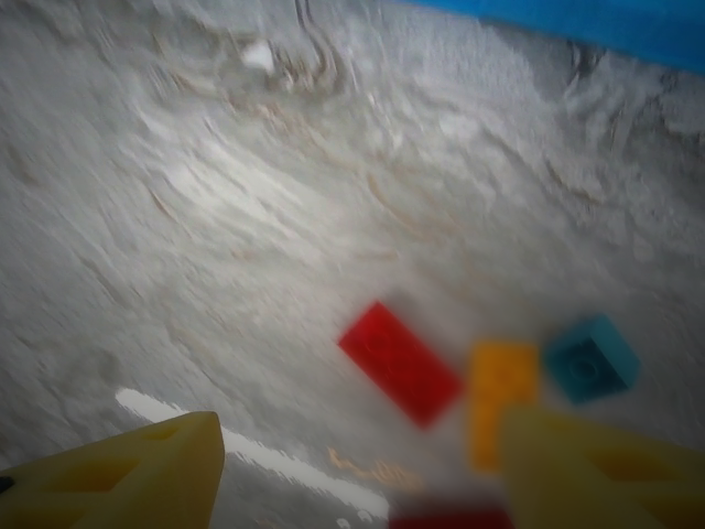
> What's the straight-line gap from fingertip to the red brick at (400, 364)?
0.131 meters
